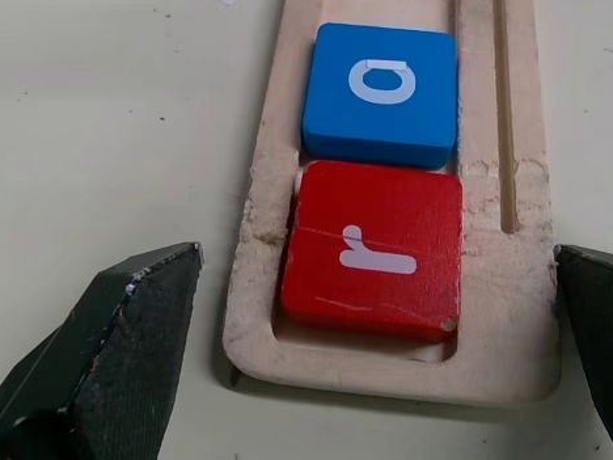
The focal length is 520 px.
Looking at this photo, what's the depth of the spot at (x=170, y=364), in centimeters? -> It's 8.5 centimeters away.
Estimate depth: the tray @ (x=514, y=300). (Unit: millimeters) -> It's about 97 millimeters away.
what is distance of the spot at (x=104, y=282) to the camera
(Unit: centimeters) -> Maybe 7.6 centimeters.
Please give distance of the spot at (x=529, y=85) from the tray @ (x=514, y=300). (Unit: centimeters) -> Roughly 5.6 centimeters.
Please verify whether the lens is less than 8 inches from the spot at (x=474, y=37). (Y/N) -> Y.
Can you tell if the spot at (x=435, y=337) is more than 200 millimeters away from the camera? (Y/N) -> N.
